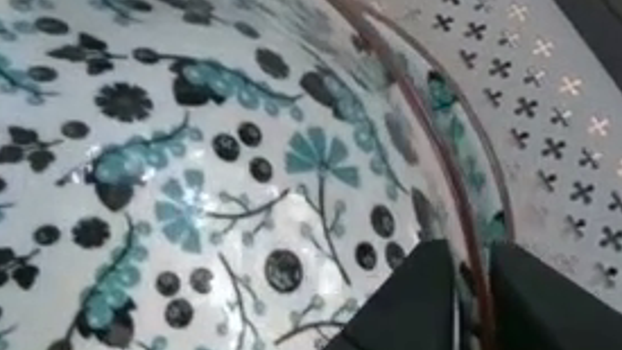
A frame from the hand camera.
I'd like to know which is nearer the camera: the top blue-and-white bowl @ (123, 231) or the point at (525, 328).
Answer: The point at (525, 328)
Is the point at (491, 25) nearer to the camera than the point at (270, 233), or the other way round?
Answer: The point at (270, 233)
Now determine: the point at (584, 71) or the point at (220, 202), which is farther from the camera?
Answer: The point at (584, 71)
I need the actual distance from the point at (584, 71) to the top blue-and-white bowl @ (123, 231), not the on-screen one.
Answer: 14.7 centimeters
